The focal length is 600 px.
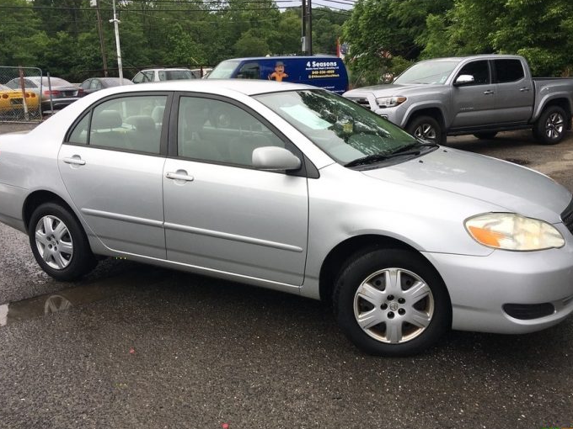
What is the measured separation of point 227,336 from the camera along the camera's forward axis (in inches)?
153

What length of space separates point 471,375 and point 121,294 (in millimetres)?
2701

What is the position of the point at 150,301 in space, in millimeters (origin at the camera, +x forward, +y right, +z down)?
(4520, -1028, 659)

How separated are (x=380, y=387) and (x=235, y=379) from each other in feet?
2.62

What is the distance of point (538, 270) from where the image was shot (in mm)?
3148

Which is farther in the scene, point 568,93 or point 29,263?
point 568,93

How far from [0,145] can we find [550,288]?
444 cm

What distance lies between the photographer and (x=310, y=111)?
4.26 meters

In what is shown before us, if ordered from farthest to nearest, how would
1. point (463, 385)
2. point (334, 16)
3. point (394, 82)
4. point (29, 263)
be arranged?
point (334, 16) → point (394, 82) → point (29, 263) → point (463, 385)

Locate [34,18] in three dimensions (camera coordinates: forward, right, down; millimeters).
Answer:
(55022, -23123, -18009)

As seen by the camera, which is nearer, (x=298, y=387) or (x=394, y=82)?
(x=298, y=387)

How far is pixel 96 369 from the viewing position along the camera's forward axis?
3.48 metres

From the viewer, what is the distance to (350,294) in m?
3.49

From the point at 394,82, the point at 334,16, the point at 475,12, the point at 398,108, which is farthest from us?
the point at 334,16

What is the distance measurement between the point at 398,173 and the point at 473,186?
447mm

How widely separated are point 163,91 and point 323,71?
13656 millimetres

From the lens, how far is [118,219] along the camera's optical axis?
14.4 feet

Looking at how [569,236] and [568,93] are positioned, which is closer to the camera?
[569,236]

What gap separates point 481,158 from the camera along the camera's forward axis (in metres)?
4.38

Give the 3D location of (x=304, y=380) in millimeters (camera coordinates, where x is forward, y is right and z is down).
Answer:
(3313, 100, 921)

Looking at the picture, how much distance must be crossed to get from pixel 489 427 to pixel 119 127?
3274 mm

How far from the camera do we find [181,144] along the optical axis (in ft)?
13.8

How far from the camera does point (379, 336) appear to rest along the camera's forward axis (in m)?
3.51
